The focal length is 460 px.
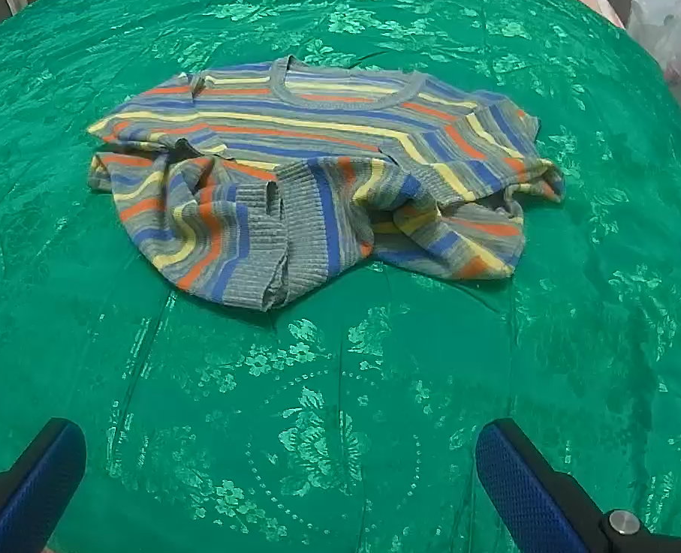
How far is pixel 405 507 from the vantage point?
0.234m

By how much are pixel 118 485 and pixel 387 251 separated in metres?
0.238

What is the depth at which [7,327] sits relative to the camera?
292mm

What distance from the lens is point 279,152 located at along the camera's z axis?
414mm

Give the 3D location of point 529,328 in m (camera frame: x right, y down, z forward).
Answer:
(0.132, 0.034, 0.301)

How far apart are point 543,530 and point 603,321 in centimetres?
27.5

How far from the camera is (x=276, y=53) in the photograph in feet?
1.865

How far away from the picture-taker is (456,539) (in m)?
0.223

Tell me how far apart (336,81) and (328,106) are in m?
0.060

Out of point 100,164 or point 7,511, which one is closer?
point 7,511

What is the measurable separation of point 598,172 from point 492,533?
35.5 cm

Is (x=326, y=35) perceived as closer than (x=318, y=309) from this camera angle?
No

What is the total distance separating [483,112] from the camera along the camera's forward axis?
1.439 feet

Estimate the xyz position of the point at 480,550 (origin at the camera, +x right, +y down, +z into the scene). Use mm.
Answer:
(84, 150, 219)

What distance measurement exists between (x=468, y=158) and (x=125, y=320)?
320mm

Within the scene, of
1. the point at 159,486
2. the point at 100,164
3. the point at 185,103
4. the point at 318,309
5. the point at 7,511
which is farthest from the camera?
the point at 185,103

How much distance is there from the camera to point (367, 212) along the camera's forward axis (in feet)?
1.029

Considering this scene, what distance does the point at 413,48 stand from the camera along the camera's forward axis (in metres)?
0.578

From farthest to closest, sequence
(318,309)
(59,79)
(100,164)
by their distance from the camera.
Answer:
1. (59,79)
2. (100,164)
3. (318,309)

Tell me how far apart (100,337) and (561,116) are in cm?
50.9

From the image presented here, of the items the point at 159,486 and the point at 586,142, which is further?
the point at 586,142

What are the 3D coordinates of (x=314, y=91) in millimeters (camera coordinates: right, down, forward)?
(-24, -207, 492)

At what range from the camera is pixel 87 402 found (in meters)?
0.262
